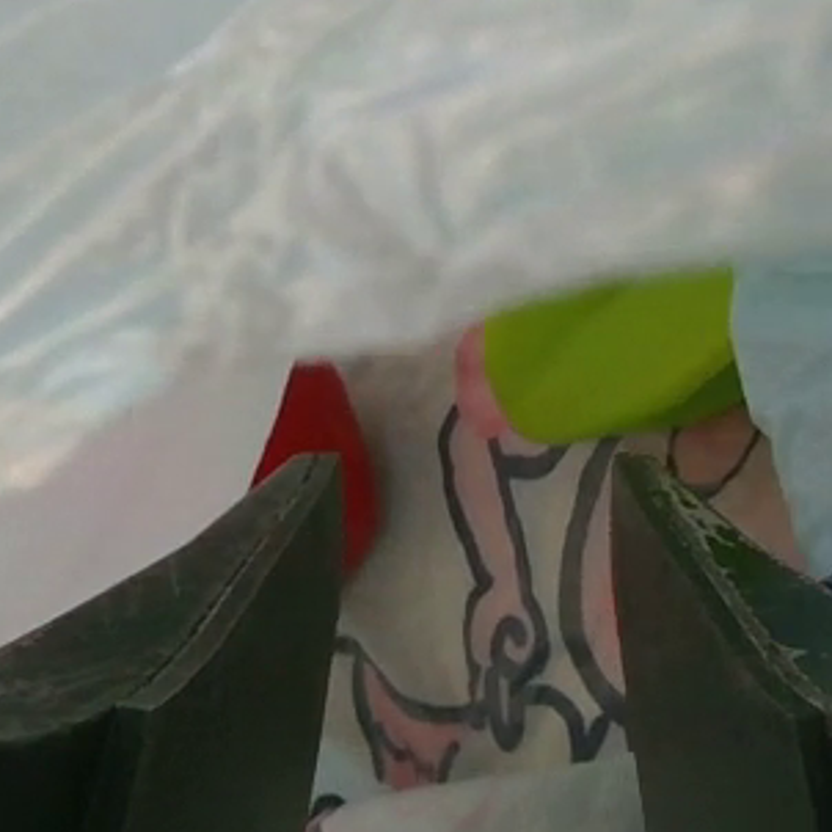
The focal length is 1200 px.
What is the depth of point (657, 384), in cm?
18.0
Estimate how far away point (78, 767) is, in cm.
5.6
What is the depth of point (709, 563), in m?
0.106
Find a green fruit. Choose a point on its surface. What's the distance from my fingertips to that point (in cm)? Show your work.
Where the fingertips would meet: at (470, 496), depth: about 14.8 cm
Green fruit: at (621, 359), depth: about 18.5 cm
Forward = object depth - fingertip depth = 18.5 - 14.8 = 3.7 cm
Right of the fingertips: about 2.3 cm
Down from the fingertips: about -1.5 cm
Distance = sqrt(forward^2 + right^2 + down^2) = sqrt(3.7^2 + 2.3^2 + (-1.5)^2) = 4.6 cm
